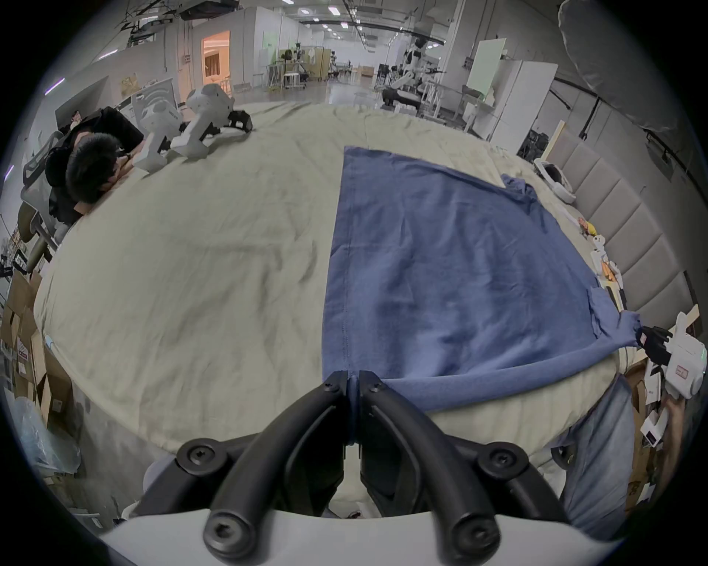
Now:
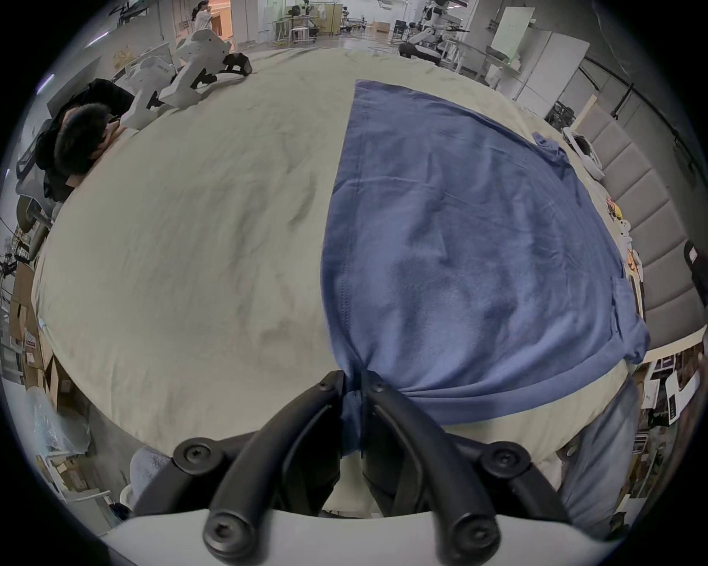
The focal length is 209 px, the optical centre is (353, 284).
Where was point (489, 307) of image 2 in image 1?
[449, 335]
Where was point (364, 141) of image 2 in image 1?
[352, 214]
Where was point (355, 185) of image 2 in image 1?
[347, 249]
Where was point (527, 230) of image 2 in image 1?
[485, 272]
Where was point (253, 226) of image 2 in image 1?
[273, 282]
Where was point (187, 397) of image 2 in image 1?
[222, 407]
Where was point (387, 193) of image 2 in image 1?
[369, 255]
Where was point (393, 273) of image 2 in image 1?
[373, 315]
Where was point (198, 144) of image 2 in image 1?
[216, 204]
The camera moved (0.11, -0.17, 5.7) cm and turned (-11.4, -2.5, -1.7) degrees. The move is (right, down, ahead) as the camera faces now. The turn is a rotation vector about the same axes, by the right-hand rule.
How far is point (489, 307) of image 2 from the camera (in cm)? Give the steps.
Same point in image 1: (449, 335)
Lens distortion: too large to triangulate
Estimated depth ≈ 12.6 cm
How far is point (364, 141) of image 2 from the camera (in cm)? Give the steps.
Same point in image 1: (352, 214)
Lens distortion: too large to triangulate
Estimated depth ≈ 17.0 cm
